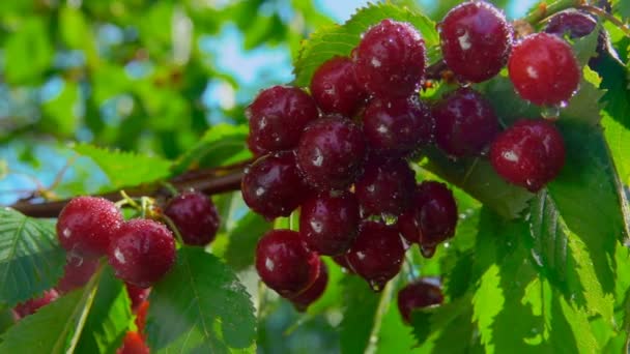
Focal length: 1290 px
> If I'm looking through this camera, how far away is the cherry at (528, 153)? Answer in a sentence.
The camera's distance to the cherry at (528, 153) comes out to 12 inches.
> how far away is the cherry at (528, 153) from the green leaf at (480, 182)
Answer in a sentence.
A straight line from the green leaf at (480, 182) to the cherry at (528, 153) would be 1 inch long.
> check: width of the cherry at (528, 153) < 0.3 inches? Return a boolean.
False
